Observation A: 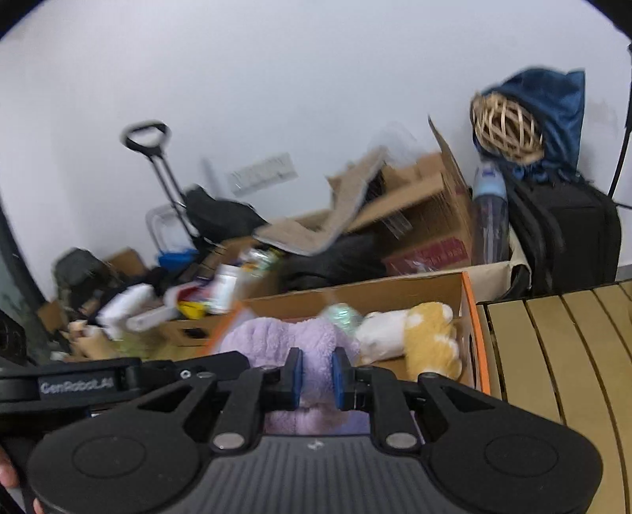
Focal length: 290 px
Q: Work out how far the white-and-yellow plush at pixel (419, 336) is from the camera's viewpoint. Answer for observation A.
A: about 28.7 cm
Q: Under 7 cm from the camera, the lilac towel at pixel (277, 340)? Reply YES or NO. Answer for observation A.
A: NO
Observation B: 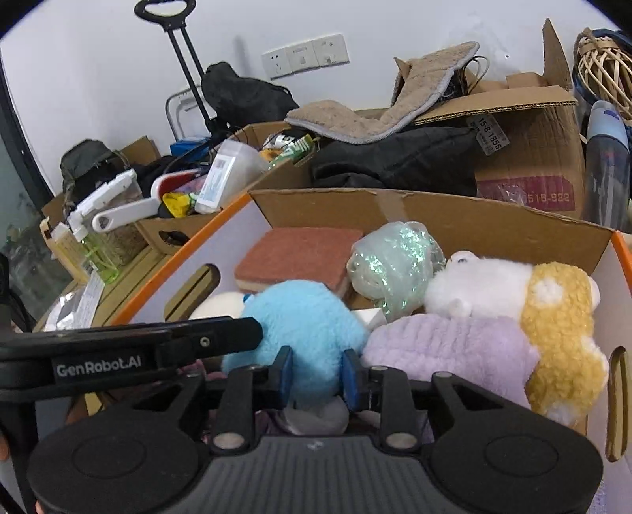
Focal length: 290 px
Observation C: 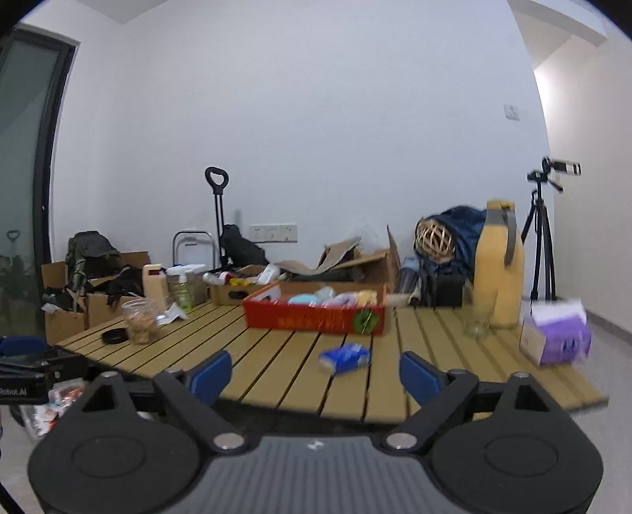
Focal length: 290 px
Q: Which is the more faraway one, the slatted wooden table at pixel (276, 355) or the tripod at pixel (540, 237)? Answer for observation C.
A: the tripod
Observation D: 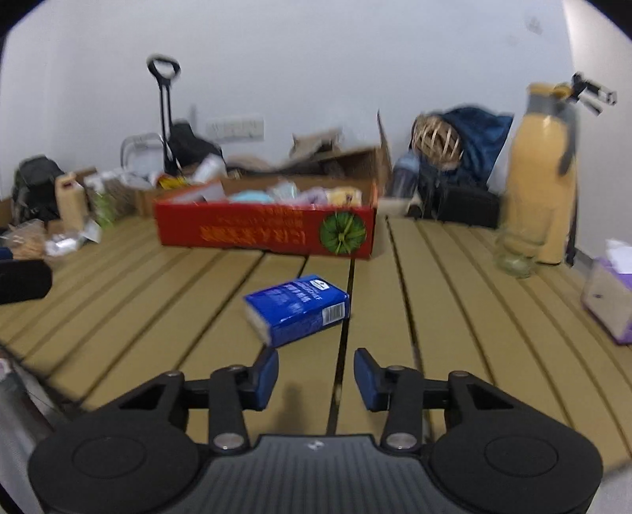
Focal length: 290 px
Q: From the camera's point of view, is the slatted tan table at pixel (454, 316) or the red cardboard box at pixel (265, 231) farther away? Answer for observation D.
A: the red cardboard box
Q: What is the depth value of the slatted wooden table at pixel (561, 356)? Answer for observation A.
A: about 23.5 cm
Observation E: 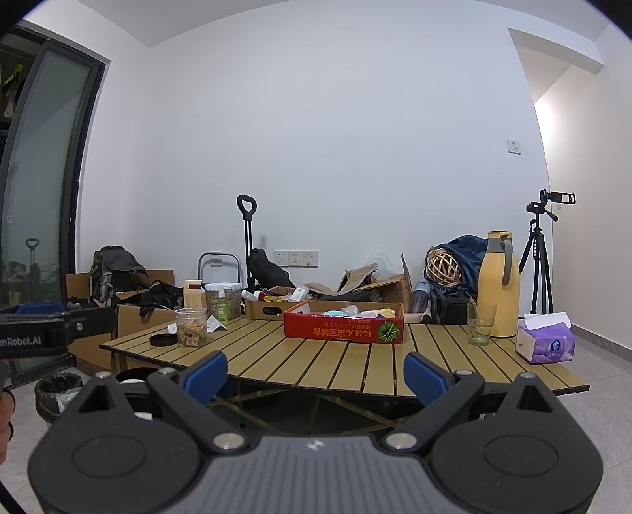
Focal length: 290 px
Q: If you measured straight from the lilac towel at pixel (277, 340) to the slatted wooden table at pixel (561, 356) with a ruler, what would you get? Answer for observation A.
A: about 30.6 cm
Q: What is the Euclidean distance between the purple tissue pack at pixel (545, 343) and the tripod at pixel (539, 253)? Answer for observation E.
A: about 80.5 cm
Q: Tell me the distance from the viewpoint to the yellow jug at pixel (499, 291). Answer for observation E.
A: about 72.1 cm
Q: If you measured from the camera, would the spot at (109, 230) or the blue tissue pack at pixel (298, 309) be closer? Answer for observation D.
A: the blue tissue pack at pixel (298, 309)
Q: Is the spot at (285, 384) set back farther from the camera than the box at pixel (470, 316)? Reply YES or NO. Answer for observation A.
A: NO
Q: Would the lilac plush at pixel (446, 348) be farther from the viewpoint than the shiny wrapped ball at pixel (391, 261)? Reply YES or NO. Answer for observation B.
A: NO
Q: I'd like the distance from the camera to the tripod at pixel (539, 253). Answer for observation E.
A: about 105.6 cm
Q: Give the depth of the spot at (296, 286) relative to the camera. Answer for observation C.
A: about 88.1 cm
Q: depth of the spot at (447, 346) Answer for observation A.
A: about 26.3 cm
